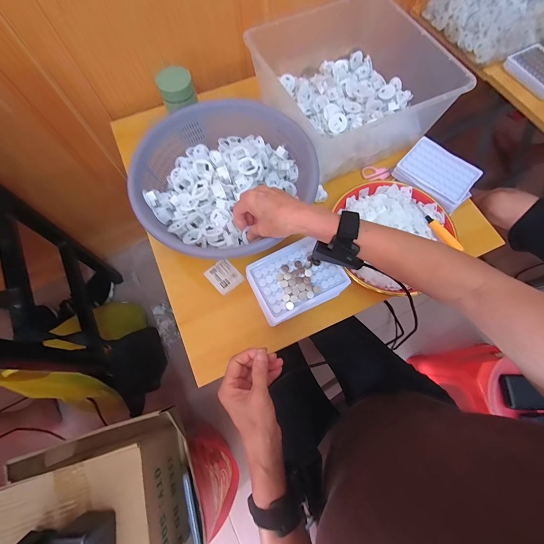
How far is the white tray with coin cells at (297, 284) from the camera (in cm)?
42.4
